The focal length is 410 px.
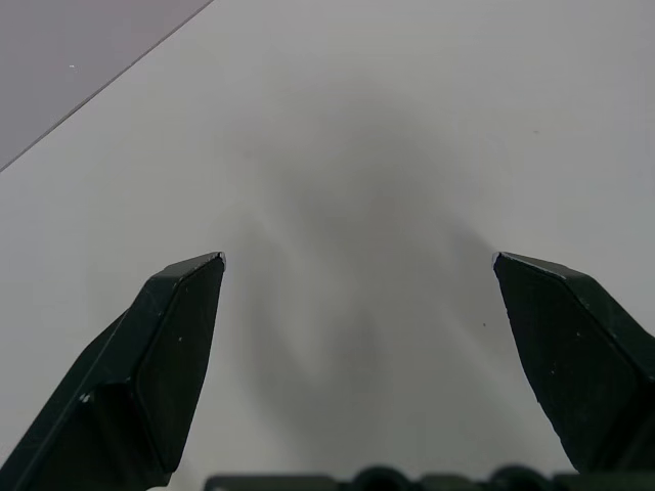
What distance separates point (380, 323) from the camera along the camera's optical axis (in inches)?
5.24

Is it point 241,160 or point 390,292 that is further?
point 241,160

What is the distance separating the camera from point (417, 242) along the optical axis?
0.137 meters

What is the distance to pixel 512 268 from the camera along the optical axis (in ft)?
0.315

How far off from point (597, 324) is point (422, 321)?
0.064m

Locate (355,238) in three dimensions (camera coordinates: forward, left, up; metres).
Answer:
(0.145, -0.010, 0.003)

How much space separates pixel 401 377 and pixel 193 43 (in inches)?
7.37

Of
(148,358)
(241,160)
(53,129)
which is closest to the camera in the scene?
(148,358)

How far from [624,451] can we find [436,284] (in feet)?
0.234

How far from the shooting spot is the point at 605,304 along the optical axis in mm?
70

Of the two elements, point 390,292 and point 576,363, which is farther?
point 390,292

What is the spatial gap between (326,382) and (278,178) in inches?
3.16

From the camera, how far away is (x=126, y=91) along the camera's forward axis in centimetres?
20.8

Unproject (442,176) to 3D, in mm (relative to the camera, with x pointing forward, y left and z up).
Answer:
(142, -41, 25)

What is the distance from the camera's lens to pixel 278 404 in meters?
0.130

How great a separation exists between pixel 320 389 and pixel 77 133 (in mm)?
184

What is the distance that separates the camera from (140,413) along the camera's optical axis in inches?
2.37

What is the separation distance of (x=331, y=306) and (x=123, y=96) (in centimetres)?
16.0

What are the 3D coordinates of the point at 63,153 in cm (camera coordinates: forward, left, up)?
(20.8, 13.6, 4.8)

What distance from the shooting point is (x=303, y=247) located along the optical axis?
0.490 feet

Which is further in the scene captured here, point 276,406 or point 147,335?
point 276,406

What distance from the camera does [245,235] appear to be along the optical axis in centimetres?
15.7

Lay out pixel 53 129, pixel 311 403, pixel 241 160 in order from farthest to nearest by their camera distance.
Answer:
pixel 53 129, pixel 241 160, pixel 311 403
